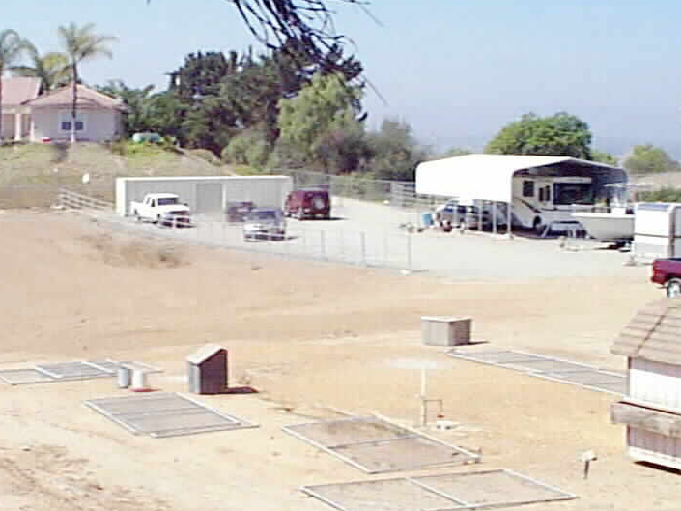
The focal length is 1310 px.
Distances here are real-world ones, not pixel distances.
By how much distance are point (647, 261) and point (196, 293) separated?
15268 millimetres

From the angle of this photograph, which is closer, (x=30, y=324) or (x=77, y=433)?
(x=77, y=433)

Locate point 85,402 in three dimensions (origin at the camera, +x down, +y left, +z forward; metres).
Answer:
(2.54, 4.41, 22.44)

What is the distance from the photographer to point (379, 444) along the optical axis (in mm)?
19253

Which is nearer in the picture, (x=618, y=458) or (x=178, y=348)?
(x=618, y=458)

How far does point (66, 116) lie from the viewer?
74.3 meters

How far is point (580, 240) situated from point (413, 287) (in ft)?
47.9

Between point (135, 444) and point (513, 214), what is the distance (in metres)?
38.1

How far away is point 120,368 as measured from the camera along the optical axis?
957 inches

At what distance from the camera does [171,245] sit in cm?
4750

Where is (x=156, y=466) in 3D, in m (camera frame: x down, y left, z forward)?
(2.90, 2.54, 17.92)

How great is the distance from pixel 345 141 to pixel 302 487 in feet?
84.2

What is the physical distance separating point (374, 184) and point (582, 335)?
34538 mm

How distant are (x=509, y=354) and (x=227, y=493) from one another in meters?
12.7

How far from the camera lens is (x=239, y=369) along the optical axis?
87.1 feet

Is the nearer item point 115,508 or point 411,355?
point 115,508

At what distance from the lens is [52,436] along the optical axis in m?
19.7

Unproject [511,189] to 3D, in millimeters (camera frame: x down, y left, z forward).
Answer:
(-2648, -6855, 53512)

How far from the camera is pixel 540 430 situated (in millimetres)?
20710

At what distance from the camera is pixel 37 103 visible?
7385 centimetres

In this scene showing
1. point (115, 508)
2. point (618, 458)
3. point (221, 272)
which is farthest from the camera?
point (221, 272)

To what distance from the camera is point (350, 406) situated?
22.5 metres

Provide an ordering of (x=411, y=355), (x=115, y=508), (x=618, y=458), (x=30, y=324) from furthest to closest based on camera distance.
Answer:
(x=30, y=324)
(x=411, y=355)
(x=618, y=458)
(x=115, y=508)
